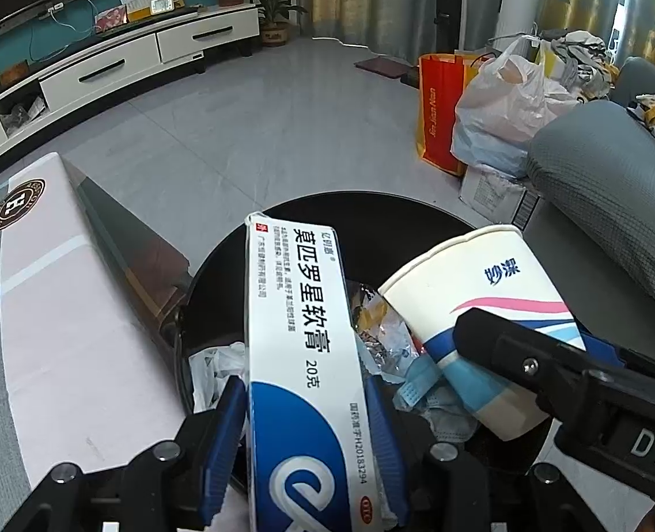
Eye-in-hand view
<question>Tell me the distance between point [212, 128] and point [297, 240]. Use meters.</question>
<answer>Approx. 1.224 m</answer>
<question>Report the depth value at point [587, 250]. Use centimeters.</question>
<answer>Approx. 49.4 cm</answer>
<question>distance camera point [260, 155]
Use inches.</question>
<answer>Approx. 41.5 in</answer>
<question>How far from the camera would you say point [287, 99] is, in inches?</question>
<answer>Approx. 53.3 in</answer>
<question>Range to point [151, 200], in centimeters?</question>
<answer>Approx. 91.6 cm</answer>
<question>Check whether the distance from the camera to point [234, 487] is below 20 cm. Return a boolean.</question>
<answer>True</answer>
